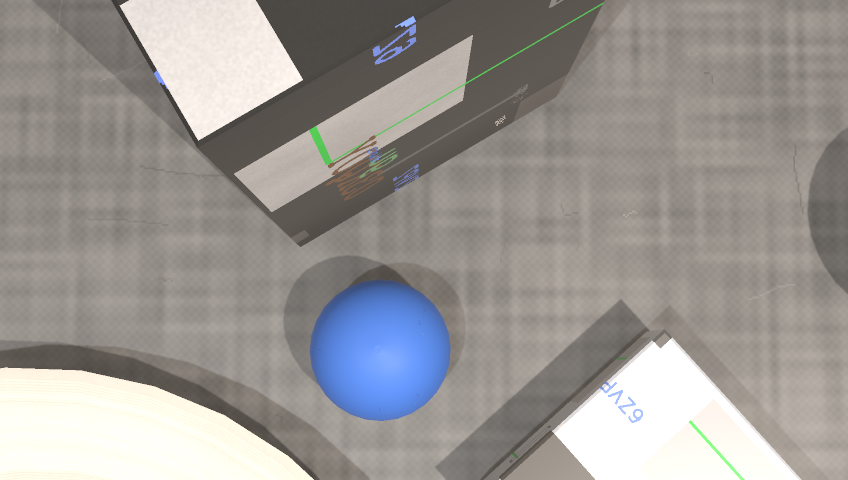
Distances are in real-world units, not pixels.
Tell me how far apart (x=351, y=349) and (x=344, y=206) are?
4.1 cm

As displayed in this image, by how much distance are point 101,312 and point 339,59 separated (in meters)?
0.194

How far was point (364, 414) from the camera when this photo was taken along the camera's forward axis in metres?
0.338

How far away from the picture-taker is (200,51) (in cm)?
20.1

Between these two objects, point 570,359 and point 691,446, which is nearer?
point 691,446

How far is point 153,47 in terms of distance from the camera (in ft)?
0.659

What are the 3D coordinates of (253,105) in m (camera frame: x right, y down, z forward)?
(-0.028, -0.022, 0.200)

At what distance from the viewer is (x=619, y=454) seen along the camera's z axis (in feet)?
1.102

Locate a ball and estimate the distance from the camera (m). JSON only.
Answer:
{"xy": [380, 350], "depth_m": 0.328}

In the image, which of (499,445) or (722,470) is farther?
(499,445)

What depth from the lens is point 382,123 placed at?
0.265 metres

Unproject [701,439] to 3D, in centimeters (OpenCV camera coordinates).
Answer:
(7.6, 5.5, 33.6)

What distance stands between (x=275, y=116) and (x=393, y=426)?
0.175 meters

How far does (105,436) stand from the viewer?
0.347 metres

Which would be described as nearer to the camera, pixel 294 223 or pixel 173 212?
pixel 294 223

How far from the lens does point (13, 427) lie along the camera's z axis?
13.66 inches

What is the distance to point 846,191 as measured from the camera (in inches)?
14.66

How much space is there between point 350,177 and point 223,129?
0.106 metres
